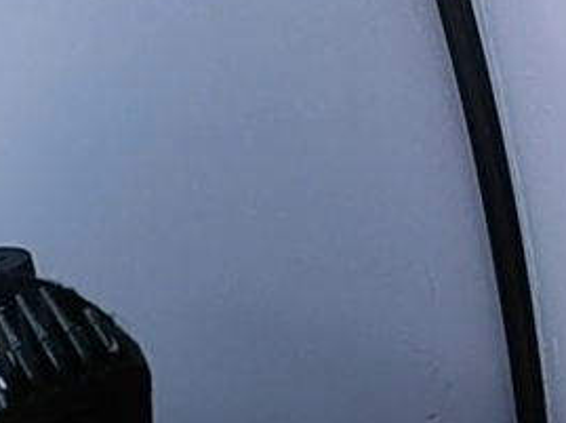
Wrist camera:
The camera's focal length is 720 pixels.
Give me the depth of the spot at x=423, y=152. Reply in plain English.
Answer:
Close to 0.822m.
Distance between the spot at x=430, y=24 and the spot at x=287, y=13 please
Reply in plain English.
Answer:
~0.186m
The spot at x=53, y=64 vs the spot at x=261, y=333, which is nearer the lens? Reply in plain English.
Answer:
It's the spot at x=53, y=64.
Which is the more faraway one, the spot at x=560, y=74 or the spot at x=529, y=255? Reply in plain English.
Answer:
It's the spot at x=529, y=255.
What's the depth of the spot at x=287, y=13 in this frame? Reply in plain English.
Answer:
I'd say 0.740m.
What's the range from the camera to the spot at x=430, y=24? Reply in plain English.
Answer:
Looks like 0.821m.
